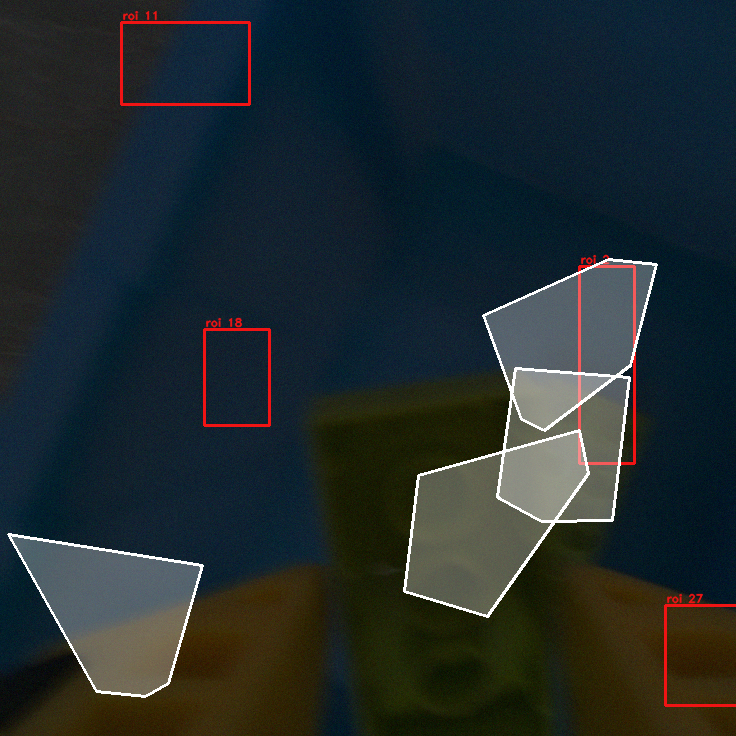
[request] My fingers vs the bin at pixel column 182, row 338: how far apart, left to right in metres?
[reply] Maybe 0.044m to the left.
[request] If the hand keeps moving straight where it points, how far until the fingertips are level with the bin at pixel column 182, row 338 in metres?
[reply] 0.024m from the fingertips.
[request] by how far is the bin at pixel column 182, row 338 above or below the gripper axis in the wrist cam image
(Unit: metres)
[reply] Estimate: 0.032m up.
